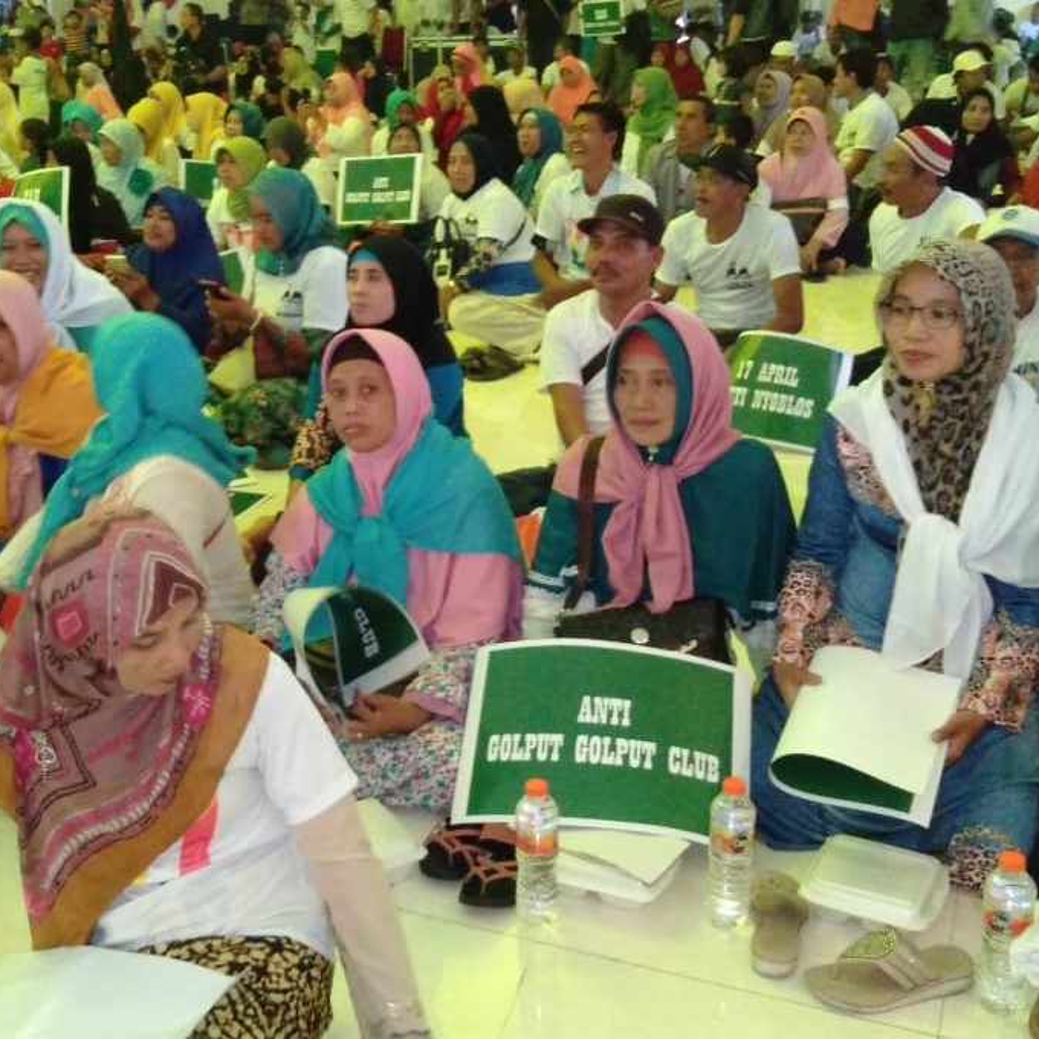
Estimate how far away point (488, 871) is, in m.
2.584
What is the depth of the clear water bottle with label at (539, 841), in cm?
252.0
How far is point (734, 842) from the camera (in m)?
2.500
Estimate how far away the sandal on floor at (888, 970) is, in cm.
229.3
